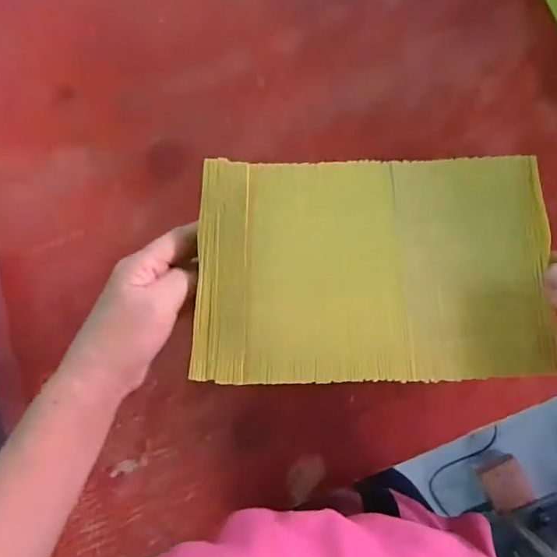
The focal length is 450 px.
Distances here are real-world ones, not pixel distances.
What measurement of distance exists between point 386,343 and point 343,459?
155 mm

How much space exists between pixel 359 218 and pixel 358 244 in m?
0.019

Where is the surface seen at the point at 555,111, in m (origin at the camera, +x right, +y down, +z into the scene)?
(0.284, -0.169, 0.420)

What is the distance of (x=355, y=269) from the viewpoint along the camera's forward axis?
1.039 ft

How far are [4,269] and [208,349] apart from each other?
0.848ft

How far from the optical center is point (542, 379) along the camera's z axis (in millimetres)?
376

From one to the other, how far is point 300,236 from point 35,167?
1.048ft

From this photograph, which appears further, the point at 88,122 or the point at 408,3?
the point at 88,122

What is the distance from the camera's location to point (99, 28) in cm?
52.0

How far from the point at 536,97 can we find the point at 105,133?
441mm

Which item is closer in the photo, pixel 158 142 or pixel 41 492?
pixel 41 492

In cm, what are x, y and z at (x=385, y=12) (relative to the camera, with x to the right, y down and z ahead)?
(11.4, -27.2, 45.7)

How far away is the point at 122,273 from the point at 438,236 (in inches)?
8.88

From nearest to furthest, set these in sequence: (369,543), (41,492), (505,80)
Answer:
(369,543)
(41,492)
(505,80)

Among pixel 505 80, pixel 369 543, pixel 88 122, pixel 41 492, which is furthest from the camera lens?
pixel 88 122

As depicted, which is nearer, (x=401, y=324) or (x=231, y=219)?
(x=401, y=324)

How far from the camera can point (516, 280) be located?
0.966 feet

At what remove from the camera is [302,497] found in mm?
405

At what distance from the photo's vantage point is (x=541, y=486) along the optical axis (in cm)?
112.9

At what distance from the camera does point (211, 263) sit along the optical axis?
33.6 cm

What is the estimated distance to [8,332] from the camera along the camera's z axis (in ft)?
1.495

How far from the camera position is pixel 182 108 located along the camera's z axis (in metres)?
0.489

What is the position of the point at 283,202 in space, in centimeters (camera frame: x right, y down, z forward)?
(0.7, -5.5, 33.4)
